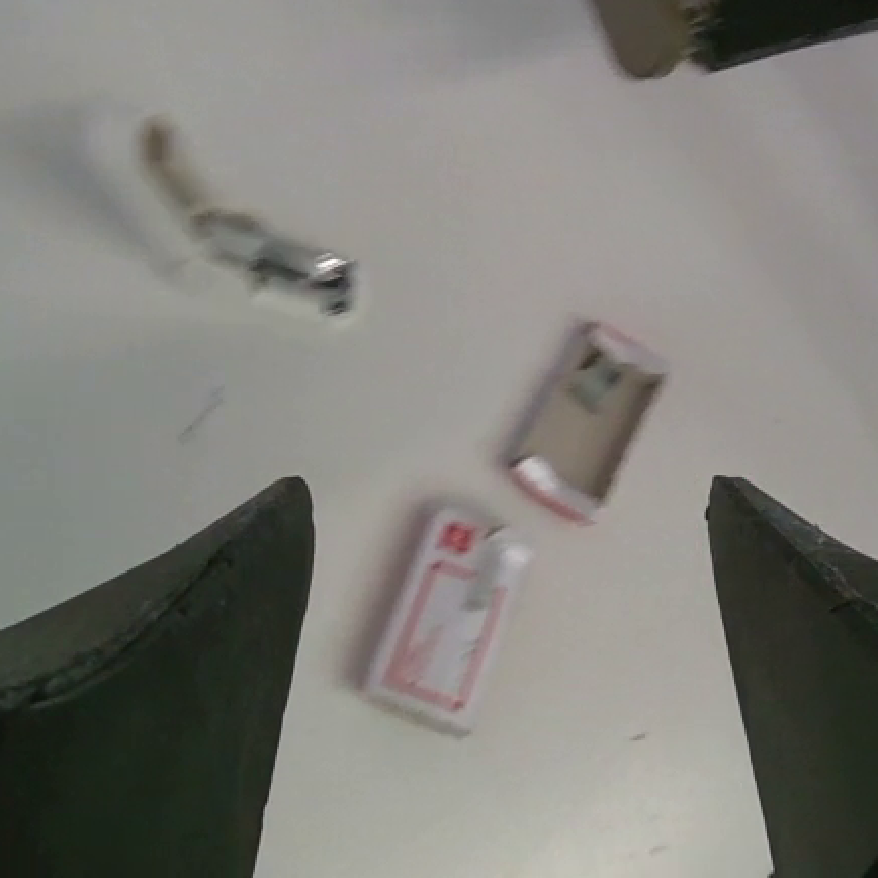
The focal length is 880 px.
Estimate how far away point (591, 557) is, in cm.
33.3
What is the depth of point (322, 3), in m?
0.373
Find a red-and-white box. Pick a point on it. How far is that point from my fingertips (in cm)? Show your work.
Where the fingertips would meet: at (510, 501), depth ≈ 14.9 cm
Red-and-white box: at (448, 626), depth ≈ 28.6 cm
Forward = object depth - fingertip depth = 28.6 - 14.9 = 13.7 cm
Right of the fingertips ≈ -2.2 cm
Down from the fingertips ≈ 5.7 cm
Total distance = √(forward² + right² + down²) = √(13.7² + (-2.2)² + 5.7²) = 15.0 cm
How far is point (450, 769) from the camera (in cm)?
28.7
